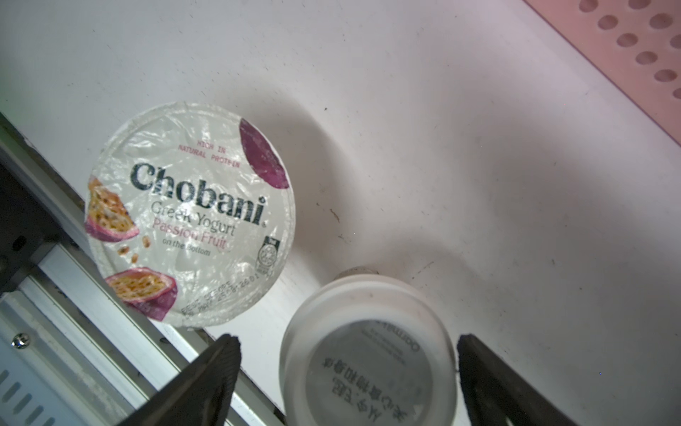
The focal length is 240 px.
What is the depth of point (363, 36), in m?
0.15
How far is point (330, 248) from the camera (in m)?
0.16
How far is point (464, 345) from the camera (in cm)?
8.9
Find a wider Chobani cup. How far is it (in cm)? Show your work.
Location: (190, 213)
Edges: (86, 205), (295, 225)
Apparent size = √((295 - 86)² + (225 - 205)²) = 210 px
Real size ≈ 9.3 cm
Distance from the camera = focal length × real size / apparent size = 240 × 9.3 / 210 = 10.6 cm
